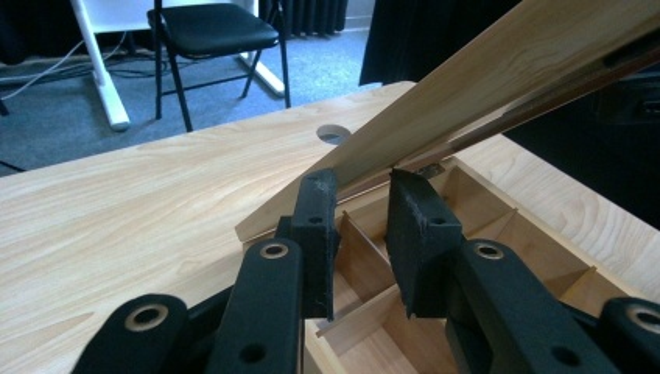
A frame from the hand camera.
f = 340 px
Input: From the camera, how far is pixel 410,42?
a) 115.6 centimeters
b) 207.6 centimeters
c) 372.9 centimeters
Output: a
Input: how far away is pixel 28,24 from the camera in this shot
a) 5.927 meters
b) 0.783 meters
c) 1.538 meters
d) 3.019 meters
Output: c
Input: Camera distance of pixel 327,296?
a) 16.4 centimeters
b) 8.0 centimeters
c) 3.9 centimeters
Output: b
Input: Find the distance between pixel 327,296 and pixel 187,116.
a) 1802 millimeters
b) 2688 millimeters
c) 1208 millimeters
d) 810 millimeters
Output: c
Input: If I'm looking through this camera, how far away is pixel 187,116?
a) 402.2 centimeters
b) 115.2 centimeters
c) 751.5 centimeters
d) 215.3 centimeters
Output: b
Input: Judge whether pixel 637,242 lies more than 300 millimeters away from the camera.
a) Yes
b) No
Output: a
